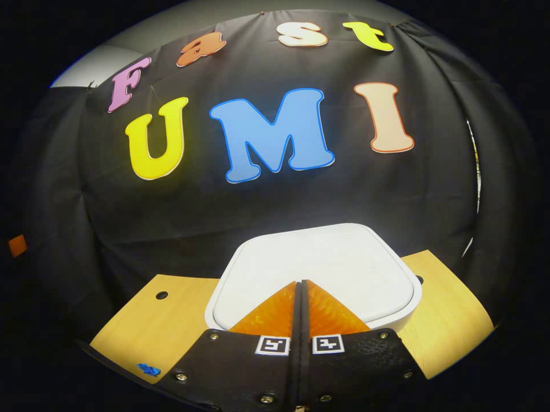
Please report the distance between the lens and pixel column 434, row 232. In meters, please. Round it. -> 0.50
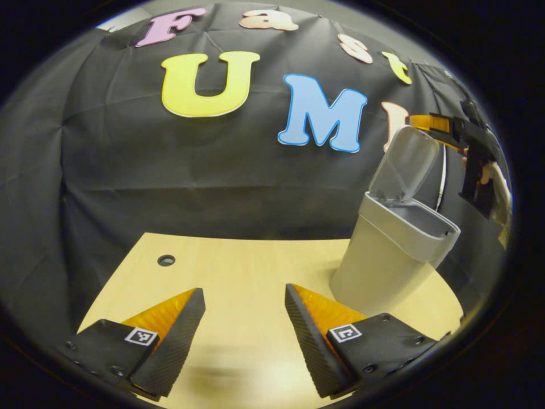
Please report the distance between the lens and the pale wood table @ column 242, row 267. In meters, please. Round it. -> 0.48
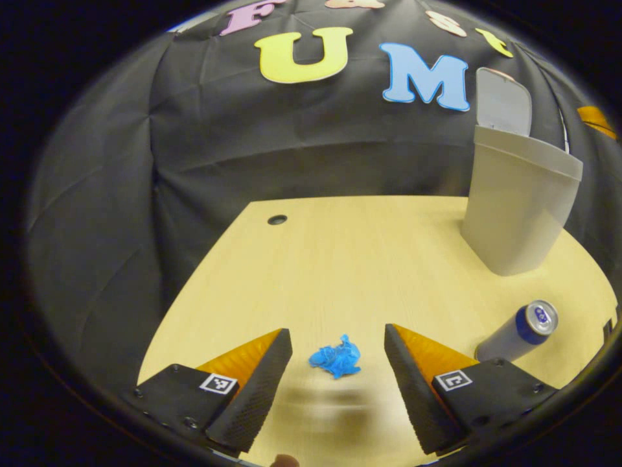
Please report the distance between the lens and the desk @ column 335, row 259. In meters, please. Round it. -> 0.39
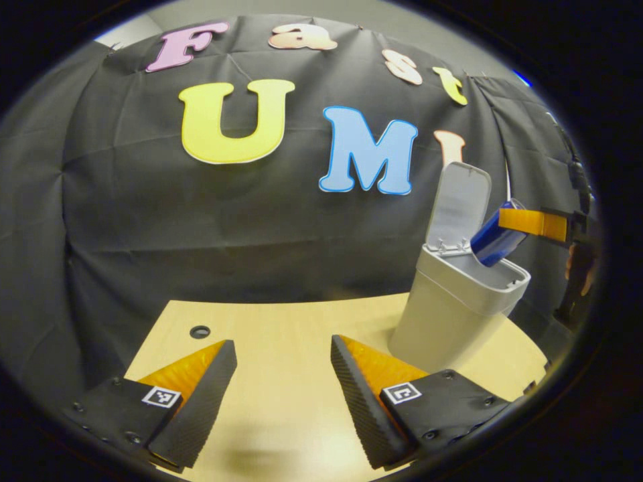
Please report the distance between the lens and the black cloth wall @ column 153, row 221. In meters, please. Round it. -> 0.50
